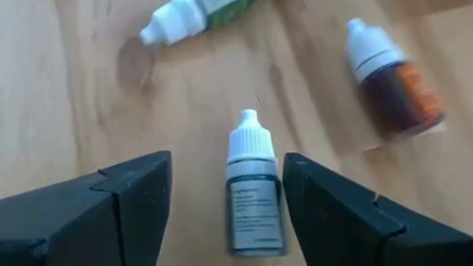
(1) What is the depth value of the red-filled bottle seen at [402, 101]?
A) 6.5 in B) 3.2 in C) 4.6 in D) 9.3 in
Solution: C
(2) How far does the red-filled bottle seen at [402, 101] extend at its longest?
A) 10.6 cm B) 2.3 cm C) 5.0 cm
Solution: C
